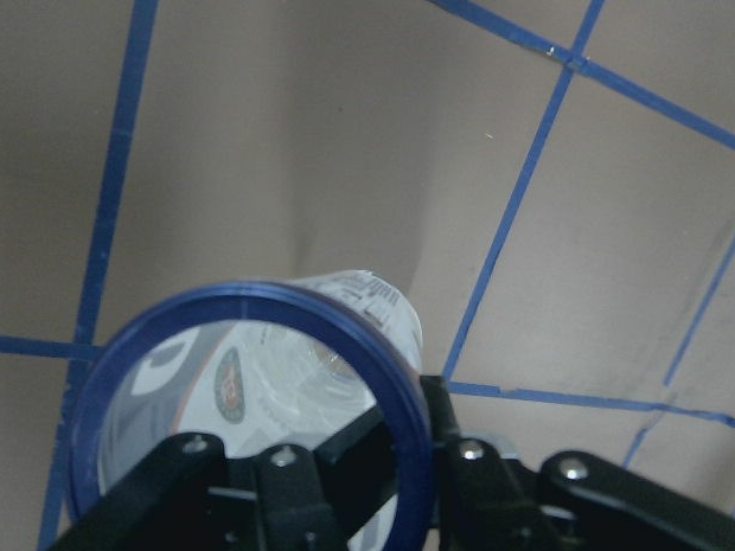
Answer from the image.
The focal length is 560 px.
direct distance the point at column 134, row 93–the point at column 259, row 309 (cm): 19.0
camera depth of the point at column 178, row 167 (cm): 28.9
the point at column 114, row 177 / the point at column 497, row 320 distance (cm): 27.1
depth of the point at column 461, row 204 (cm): 36.0
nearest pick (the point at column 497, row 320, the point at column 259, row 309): point at column 259, row 309
